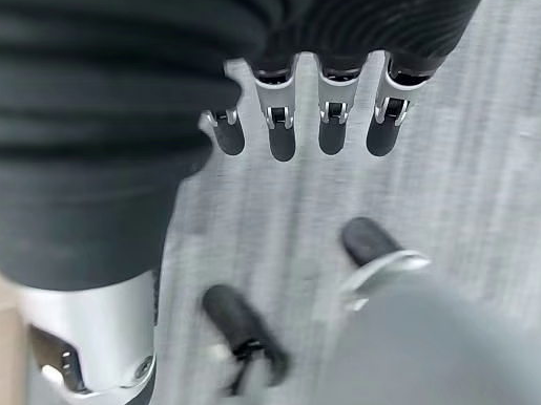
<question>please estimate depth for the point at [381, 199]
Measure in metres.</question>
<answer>Around 0.523 m.</answer>
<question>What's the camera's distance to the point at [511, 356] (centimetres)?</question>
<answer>About 16.3 cm from the camera.</answer>
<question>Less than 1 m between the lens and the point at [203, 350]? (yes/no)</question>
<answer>yes</answer>
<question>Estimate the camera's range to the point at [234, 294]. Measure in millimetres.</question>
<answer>540 mm or so.</answer>
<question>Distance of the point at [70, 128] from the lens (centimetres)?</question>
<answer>It's about 4.5 cm away.</answer>
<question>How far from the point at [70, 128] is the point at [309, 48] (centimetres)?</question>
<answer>approx 5.9 cm</answer>
